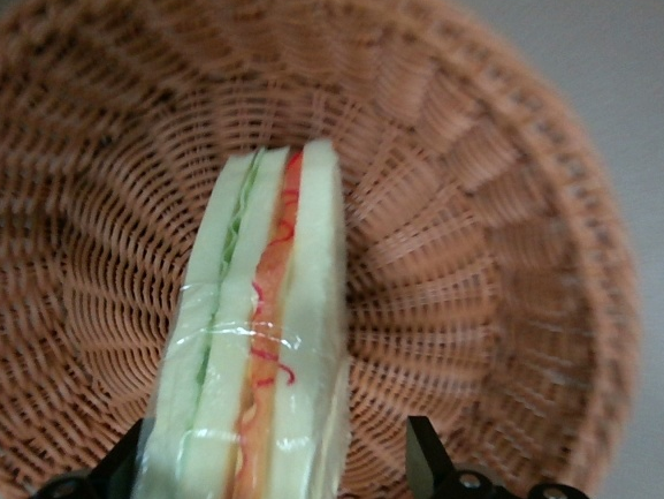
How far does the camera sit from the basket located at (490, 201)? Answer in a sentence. The distance between the lens and the basket located at (490, 201) is 0.174 m.
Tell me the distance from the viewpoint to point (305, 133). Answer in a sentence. In this image, the depth of point (305, 133) is roughly 0.188 m.
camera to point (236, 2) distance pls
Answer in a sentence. The distance between the lens and point (236, 2) is 0.156 m.
